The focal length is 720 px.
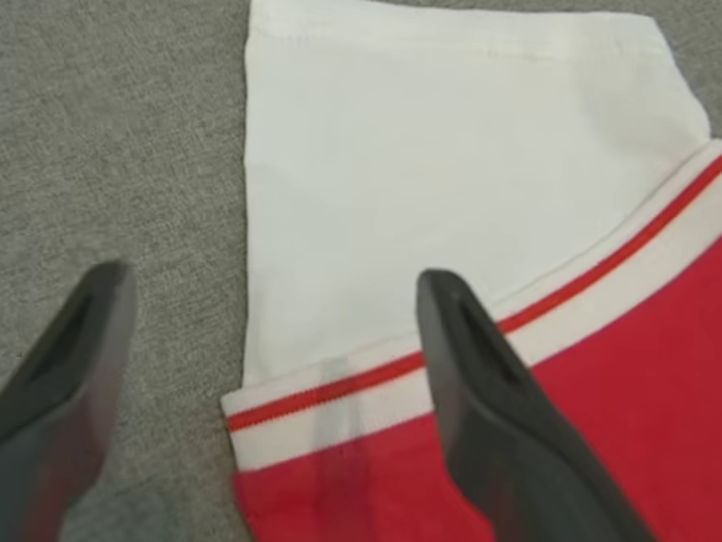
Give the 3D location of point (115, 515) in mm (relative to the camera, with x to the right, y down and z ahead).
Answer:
(-45, 45, 127)

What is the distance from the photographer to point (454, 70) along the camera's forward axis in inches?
7.17

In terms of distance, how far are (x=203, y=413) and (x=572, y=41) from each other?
13.5cm

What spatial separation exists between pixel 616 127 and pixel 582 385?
0.223 ft

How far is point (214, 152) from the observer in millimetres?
158

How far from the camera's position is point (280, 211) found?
156 mm

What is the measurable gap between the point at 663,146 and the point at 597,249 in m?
0.036

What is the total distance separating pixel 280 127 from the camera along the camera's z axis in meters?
0.164

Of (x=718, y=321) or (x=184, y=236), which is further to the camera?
(x=718, y=321)

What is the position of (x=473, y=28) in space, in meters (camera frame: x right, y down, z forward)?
(0.028, -0.062, 0.189)

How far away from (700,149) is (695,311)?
0.142ft

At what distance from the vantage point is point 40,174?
0.146 metres

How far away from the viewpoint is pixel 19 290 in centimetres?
13.6

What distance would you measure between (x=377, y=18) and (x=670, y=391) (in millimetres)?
111

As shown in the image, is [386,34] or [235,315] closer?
[235,315]

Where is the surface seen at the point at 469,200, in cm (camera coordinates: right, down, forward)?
(2.4, -1.6, 16.9)

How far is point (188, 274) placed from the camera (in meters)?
0.146

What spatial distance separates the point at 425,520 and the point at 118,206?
8.8 centimetres

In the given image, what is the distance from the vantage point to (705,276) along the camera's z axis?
176 mm

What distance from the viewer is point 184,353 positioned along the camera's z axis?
140mm
